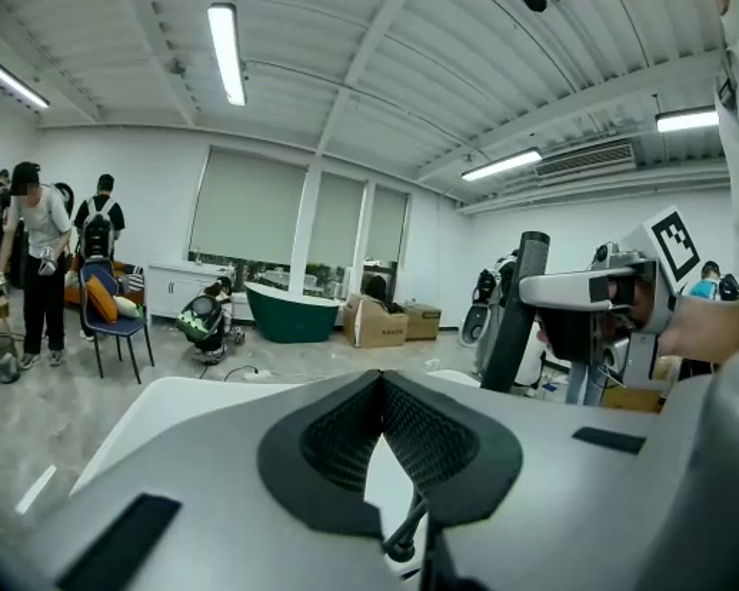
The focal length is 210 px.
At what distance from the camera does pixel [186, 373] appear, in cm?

~149.7 centimetres

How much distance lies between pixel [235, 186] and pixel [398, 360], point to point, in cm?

~328.3 centimetres

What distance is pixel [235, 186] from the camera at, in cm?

~259.5 centimetres

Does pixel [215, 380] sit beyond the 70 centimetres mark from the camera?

Yes

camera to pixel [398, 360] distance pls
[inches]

~104.1 inches

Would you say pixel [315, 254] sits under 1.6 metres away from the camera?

No

